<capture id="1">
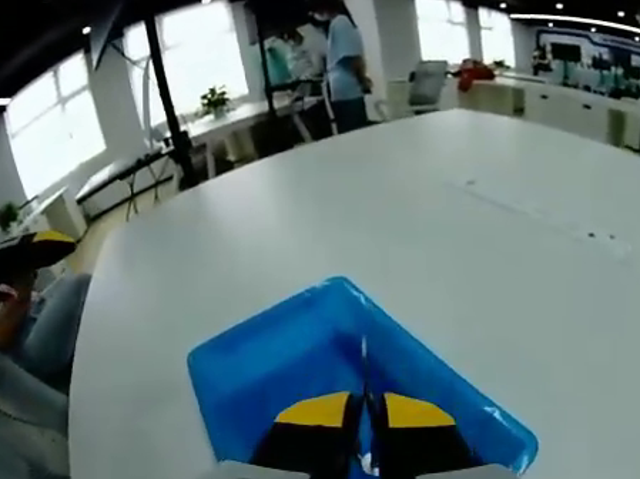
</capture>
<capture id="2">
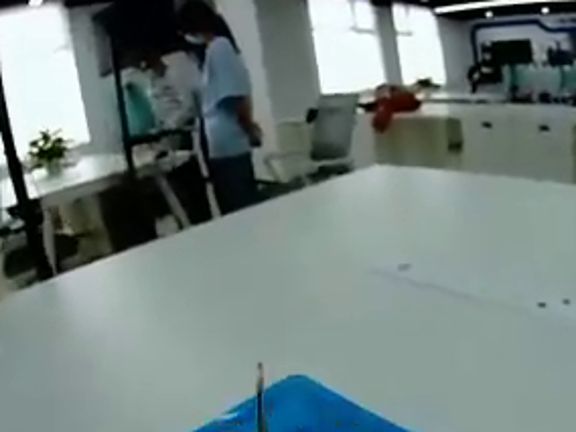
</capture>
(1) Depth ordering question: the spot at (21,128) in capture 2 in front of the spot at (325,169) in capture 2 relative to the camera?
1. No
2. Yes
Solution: 1. No
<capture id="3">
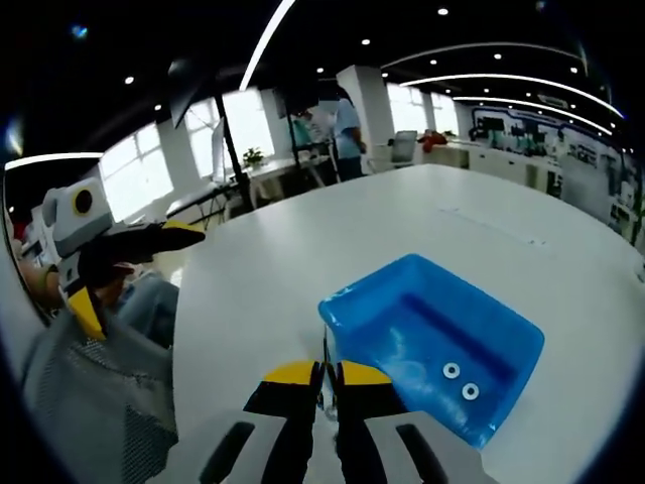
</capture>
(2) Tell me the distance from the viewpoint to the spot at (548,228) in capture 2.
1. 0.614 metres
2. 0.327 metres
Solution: 1. 0.614 metres
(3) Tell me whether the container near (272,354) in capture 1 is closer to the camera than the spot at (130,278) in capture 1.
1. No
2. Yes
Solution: 2. Yes
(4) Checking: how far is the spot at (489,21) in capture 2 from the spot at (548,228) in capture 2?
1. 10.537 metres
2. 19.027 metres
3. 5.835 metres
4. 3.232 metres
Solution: 3. 5.835 metres
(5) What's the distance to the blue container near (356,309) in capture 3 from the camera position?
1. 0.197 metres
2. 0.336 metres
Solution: 1. 0.197 metres
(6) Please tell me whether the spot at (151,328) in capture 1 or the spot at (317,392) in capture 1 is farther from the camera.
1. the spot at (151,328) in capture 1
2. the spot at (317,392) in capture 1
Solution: 1. the spot at (151,328) in capture 1
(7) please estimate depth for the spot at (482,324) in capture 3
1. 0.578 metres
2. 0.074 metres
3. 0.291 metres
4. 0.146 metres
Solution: 4. 0.146 metres
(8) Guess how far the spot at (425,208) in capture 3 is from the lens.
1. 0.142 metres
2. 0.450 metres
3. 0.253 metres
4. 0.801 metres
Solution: 2. 0.450 metres
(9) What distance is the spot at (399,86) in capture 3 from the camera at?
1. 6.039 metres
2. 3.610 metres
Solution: 2. 3.610 metres
